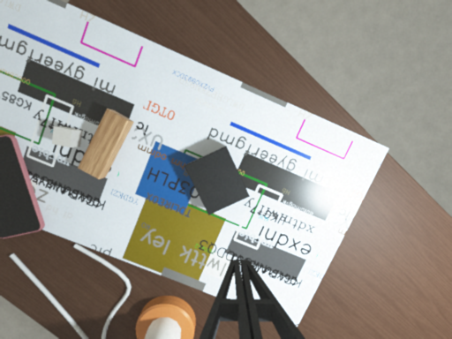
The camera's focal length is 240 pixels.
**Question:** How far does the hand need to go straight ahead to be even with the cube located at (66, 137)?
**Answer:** Around 21.9 cm to go.

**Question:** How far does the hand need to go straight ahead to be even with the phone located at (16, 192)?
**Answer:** Around 23.3 cm to go.

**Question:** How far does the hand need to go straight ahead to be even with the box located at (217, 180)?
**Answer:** Around 21.2 cm to go.

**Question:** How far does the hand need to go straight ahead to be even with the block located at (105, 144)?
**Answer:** Around 22.0 cm to go.

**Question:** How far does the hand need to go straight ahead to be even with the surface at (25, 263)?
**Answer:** Around 24.2 cm to go.

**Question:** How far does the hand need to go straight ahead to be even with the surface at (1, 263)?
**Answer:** Around 24.2 cm to go.

